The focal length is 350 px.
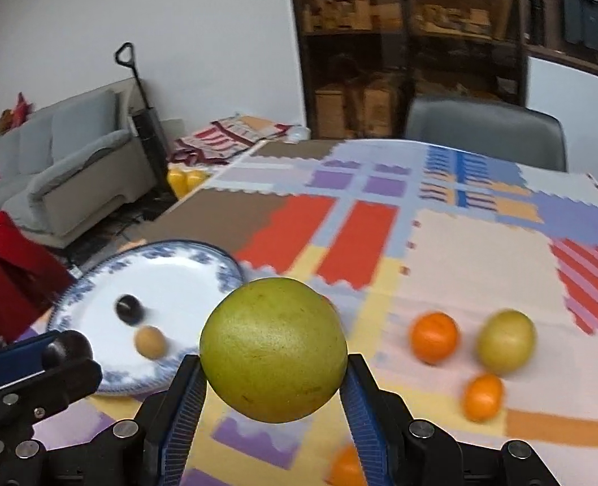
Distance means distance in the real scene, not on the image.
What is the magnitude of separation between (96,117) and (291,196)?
6.621 feet

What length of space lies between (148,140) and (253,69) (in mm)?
729

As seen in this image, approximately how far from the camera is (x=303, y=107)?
133.2 cm

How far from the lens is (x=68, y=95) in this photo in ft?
7.03

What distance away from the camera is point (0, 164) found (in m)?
2.48

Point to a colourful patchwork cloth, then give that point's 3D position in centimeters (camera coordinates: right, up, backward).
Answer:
(483, 269), at (20.0, -2.5, -33.9)

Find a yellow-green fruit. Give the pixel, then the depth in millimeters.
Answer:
(506, 339), 213 millimeters

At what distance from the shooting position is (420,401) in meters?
0.22

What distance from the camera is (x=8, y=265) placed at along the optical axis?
0.43 metres

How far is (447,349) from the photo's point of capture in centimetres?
23.4

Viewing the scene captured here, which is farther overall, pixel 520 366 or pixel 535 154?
pixel 535 154

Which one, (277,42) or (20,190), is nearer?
(277,42)

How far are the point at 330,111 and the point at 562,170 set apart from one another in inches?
38.41

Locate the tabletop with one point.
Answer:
(466, 242)

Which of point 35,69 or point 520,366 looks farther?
point 35,69

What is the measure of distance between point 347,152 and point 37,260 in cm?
59.1

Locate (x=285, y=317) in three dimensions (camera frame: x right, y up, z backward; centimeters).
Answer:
(-0.4, -2.2, -10.3)

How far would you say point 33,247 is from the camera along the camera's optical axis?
17.86 inches

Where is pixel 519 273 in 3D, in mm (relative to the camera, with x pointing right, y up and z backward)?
(244, -28, -328)

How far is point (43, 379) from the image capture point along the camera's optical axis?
0.346 feet
